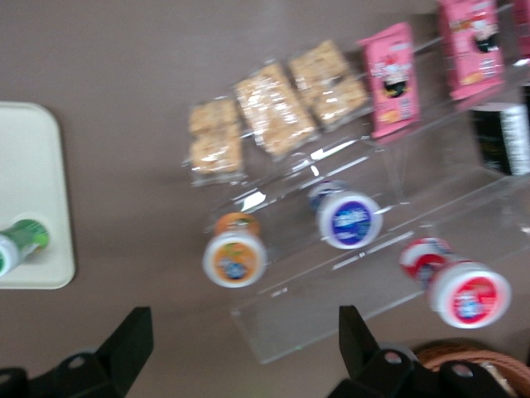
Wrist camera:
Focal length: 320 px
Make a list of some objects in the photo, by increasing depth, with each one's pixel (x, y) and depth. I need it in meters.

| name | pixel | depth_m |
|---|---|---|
| white capped candy bottle | [465, 293] | 0.260 |
| white capped candy bottle | [346, 219] | 0.304 |
| white capped candy bottle | [236, 257] | 0.306 |
| pink snack package | [469, 29] | 0.368 |
| pink snack package | [388, 54] | 0.369 |
| wrapped cracker pack | [325, 83] | 0.399 |
| wrapped cracker pack | [279, 123] | 0.406 |
| wrapped cracker pack | [214, 126] | 0.406 |
| white capped candy bottle | [24, 238] | 0.423 |
| white plastic tray | [32, 180] | 0.443 |
| clear acrylic display rack | [429, 177] | 0.476 |
| brown wicker basket | [517, 374] | 0.515 |

